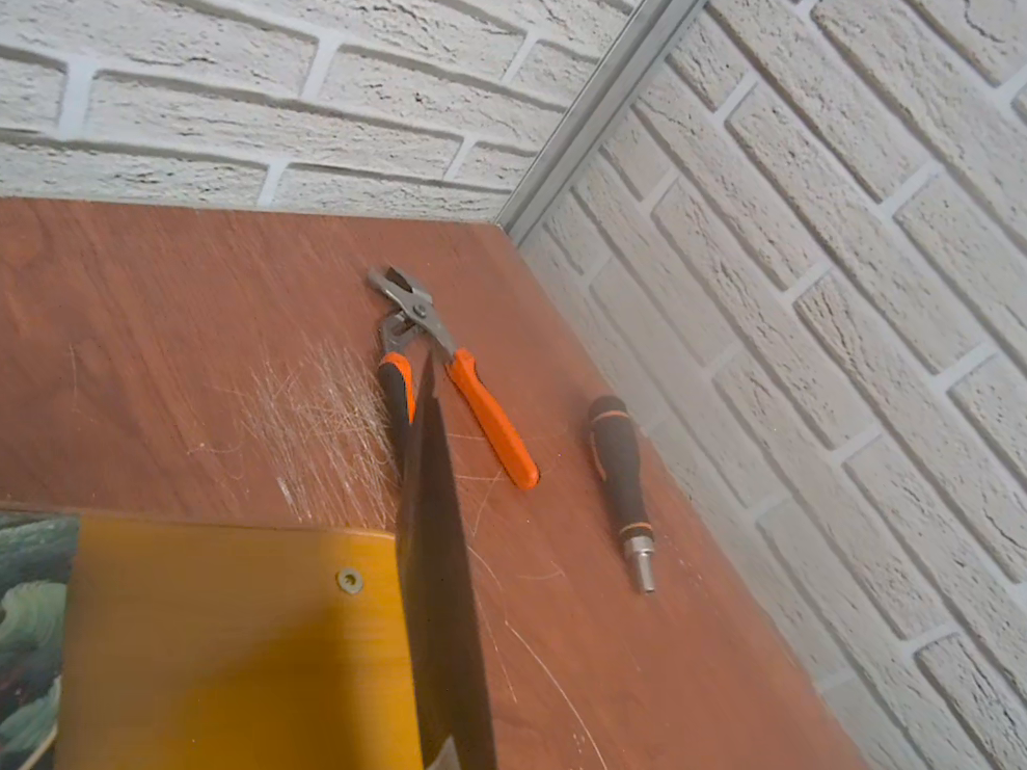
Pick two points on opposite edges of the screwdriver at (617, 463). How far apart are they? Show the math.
Real span ≈ 14.2 cm
Edge pixels: (605, 395), (639, 586)
Apparent span = sqrt((639 - 605)^2 + (586 - 395)^2) = 194 px
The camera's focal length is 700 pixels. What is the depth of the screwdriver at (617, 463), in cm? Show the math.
Depth = focal length * real span / apparent span = 700 * 14.2 / 194 = 51.2 cm
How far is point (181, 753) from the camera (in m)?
0.152
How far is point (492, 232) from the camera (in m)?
0.666
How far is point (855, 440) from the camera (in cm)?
56.6
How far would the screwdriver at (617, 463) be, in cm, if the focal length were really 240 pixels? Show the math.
Depth = focal length * real span / apparent span = 240 * 14.2 / 194 = 17.6 cm
